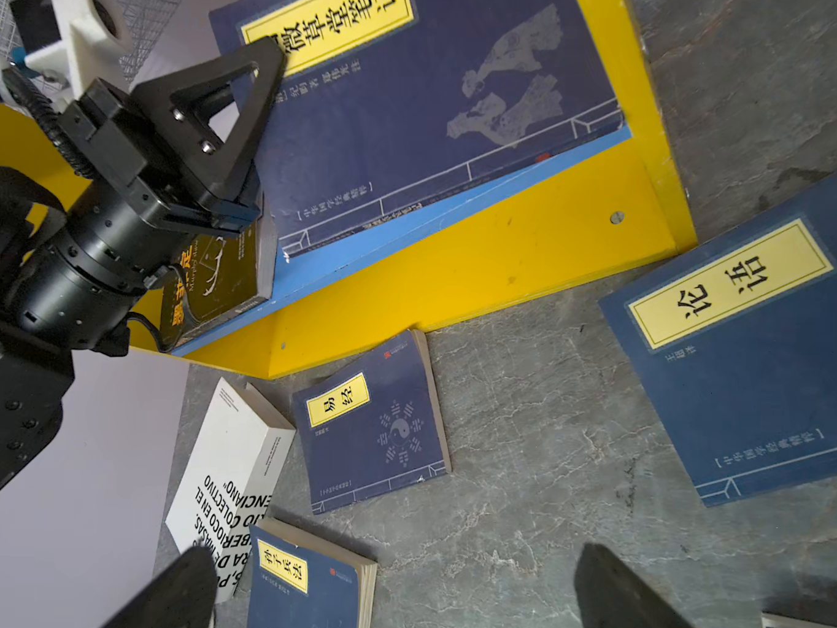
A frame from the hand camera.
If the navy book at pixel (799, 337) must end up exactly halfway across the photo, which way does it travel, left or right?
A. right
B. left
B. left
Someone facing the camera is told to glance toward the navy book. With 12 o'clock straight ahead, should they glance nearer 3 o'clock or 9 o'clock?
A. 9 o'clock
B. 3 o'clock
A. 9 o'clock
